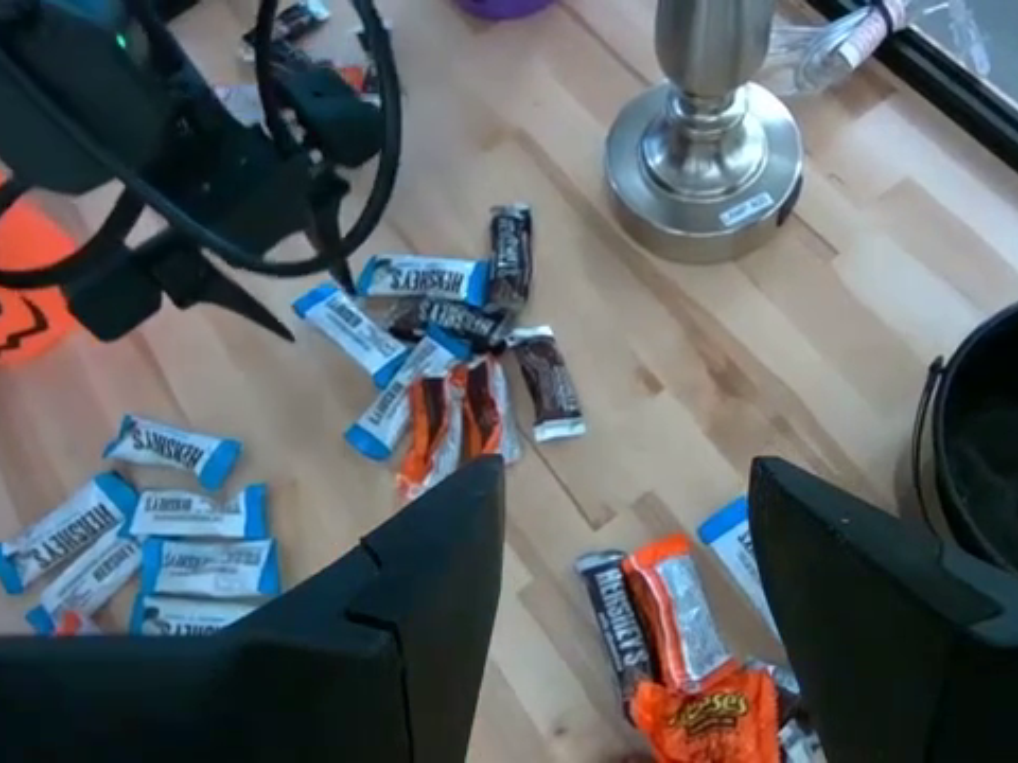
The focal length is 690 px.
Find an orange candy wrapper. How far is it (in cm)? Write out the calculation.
Location: (707, 728)
Edges: (633, 715), (775, 715)
Apparent size = 775 − 633 = 142 px
Physical size ≈ 7.2 cm
Distance from the camera = focal length × physical size ÷ apparent size = 690 × 7.2 ÷ 142 = 35.0 cm
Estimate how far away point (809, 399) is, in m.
0.42
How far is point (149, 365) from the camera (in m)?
0.48
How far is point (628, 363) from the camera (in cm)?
43.8
